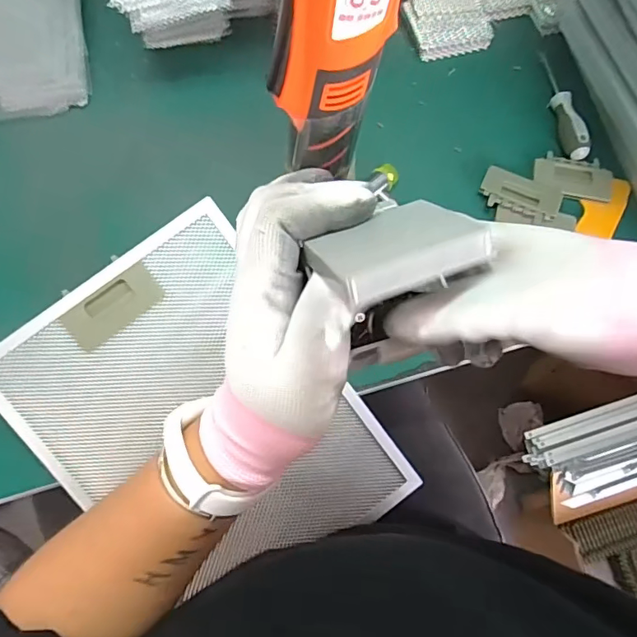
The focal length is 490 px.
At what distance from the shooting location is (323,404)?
21.6 cm

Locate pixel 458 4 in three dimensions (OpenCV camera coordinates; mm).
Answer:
(173, -387, 607)

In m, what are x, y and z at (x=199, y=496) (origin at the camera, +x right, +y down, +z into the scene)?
(-0.060, 0.090, 0.248)

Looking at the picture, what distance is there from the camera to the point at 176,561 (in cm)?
27.7

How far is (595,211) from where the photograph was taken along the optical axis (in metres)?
0.543

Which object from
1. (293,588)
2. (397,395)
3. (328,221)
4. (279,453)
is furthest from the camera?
(397,395)

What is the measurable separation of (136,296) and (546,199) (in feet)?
1.436

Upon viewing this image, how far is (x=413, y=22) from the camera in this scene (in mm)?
594

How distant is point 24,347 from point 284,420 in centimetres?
32.3

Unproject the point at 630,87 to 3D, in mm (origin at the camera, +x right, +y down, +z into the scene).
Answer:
(310, -230, 490)

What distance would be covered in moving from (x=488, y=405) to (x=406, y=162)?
848 millimetres

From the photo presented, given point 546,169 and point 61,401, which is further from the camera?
point 546,169

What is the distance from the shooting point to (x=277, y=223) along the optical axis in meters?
0.205

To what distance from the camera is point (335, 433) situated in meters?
0.473

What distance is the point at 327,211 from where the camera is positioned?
206mm

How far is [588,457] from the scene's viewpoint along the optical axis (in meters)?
0.633

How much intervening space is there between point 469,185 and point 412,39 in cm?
21.4

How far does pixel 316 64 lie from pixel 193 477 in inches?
7.88

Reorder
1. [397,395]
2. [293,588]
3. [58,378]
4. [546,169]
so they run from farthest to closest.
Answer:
[397,395] → [546,169] → [58,378] → [293,588]

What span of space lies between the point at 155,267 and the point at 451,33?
18.25 inches

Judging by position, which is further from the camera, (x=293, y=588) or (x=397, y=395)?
(x=397, y=395)

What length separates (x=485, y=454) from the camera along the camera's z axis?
122.5cm

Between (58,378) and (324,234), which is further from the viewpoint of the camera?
(58,378)
